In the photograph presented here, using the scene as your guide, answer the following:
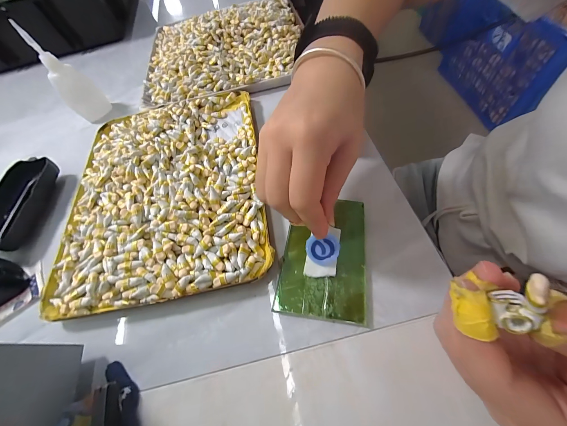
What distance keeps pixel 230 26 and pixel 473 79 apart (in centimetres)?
129.3

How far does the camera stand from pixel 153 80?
0.336m

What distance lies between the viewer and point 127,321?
0.199 m

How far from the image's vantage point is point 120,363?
18.4cm

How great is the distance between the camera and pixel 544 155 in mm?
195

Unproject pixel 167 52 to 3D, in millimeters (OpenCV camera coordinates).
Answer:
(-176, -244, 365)

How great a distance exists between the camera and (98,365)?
18.4 centimetres

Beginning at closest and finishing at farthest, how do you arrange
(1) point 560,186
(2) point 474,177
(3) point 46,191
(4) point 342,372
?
(4) point 342,372 < (1) point 560,186 < (3) point 46,191 < (2) point 474,177

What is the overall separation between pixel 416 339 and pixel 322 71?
0.197 meters

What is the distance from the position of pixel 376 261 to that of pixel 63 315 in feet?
0.862

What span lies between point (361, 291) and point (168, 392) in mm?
158

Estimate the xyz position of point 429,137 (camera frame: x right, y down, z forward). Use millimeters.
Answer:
(717, -369, 1177)

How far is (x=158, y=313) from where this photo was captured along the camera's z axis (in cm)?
19.9

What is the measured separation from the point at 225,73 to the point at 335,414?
1.227 ft

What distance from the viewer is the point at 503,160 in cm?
28.4

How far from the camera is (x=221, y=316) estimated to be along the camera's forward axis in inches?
7.49

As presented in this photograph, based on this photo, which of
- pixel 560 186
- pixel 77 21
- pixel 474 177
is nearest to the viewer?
pixel 560 186

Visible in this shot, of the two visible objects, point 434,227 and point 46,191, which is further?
point 434,227

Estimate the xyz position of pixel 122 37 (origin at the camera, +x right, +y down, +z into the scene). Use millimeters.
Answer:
(-325, -354, 483)

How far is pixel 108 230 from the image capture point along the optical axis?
8.90 inches

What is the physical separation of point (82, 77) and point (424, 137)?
1.313 m

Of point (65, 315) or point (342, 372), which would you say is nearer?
point (342, 372)
